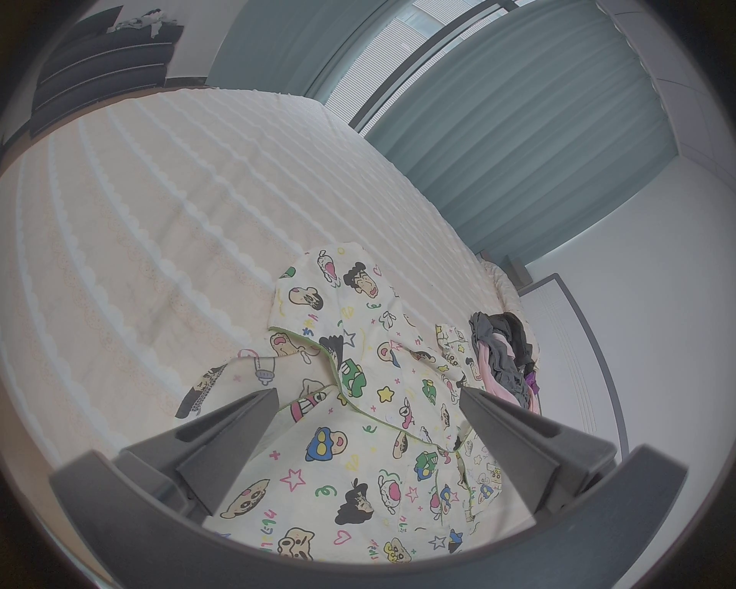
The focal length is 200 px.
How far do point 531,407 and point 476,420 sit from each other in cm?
66.4

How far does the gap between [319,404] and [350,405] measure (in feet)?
0.160

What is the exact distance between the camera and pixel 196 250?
0.184m

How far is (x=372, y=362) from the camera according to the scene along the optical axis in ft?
0.882

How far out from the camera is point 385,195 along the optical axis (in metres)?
0.652

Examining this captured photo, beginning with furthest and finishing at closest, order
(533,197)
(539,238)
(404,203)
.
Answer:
(539,238) > (533,197) > (404,203)

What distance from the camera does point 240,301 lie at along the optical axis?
0.197 meters

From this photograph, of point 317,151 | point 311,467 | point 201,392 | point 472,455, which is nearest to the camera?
point 201,392

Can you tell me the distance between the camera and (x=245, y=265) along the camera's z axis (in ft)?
0.723

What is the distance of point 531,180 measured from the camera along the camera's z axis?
104.6 cm

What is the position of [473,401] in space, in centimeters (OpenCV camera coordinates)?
(4.7, 4.8, 7.5)

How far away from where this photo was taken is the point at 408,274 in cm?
47.5

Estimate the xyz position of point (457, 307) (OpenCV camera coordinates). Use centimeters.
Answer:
(28.4, 4.2, 59.0)

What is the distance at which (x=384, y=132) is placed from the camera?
114.4 cm

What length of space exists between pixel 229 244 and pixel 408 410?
336 mm

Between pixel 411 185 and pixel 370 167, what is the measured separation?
0.401m

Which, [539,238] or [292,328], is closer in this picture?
[292,328]

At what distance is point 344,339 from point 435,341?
248 millimetres

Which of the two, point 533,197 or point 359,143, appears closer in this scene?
point 359,143

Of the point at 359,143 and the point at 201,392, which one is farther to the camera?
the point at 359,143

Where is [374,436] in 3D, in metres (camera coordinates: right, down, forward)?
(0.009, 0.178, 0.216)

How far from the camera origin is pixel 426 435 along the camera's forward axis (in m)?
0.263

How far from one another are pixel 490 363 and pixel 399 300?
39.5cm
